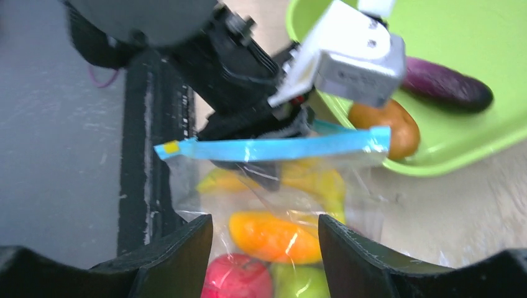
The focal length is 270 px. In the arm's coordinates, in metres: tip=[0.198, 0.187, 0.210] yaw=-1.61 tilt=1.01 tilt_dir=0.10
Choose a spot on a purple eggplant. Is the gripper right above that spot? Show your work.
Purple eggplant: at (438, 83)
Where the gripper would land: (294, 221)
Error right in the image ≈ 0.169 m
Error up in the image ≈ 0.150 m
Image right, in the arm's axes = (cos(yaw), sin(yaw)) = (cos(-1.61), sin(-1.61)) = (-0.039, -0.999)
Image up, in the arm's axes = (-sin(yaw), cos(yaw)) = (0.999, -0.039)
Move = error right × image right + error up × image up = 0.169 × (-0.039, -0.999) + 0.150 × (0.999, -0.039) = (0.143, -0.175) m
Goal = tip + move = (0.198, 0.187) + (0.143, -0.175) = (0.341, 0.012) m
Length of the move = √(0.143² + (-0.175)²) = 0.226 m
Lined up (within 0.02 m)? 0.226 ≥ 0.02, so no
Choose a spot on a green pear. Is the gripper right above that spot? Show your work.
Green pear: at (301, 282)
Where the gripper would land: (294, 221)
Error right in the image ≈ 0.004 m
Error up in the image ≈ -0.063 m
Image right, in the arm's axes = (cos(yaw), sin(yaw)) = (cos(-1.61), sin(-1.61)) = (-0.039, -0.999)
Image up, in the arm's axes = (-sin(yaw), cos(yaw)) = (0.999, -0.039)
Move = error right × image right + error up × image up = 0.004 × (-0.039, -0.999) + (-0.063) × (0.999, -0.039) = (-0.063, -0.002) m
Goal = tip + move = (0.198, 0.187) + (-0.063, -0.002) = (0.135, 0.185) m
Length of the move = √((-0.063)² + (-0.002)²) = 0.063 m
Lined up (within 0.02 m)? 0.063 ≥ 0.02, so no
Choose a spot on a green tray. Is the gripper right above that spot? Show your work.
Green tray: at (465, 34)
Where the gripper would land: (294, 221)
Error right in the image ≈ 0.231 m
Error up in the image ≈ 0.236 m
Image right, in the arm's axes = (cos(yaw), sin(yaw)) = (cos(-1.61), sin(-1.61)) = (-0.039, -0.999)
Image up, in the arm's axes = (-sin(yaw), cos(yaw)) = (0.999, -0.039)
Move = error right × image right + error up × image up = 0.231 × (-0.039, -0.999) + 0.236 × (0.999, -0.039) = (0.227, -0.240) m
Goal = tip + move = (0.198, 0.187) + (0.227, -0.240) = (0.425, -0.053) m
Length of the move = √(0.227² + (-0.240)²) = 0.330 m
Lined up (within 0.02 m)? 0.330 ≥ 0.02, so no
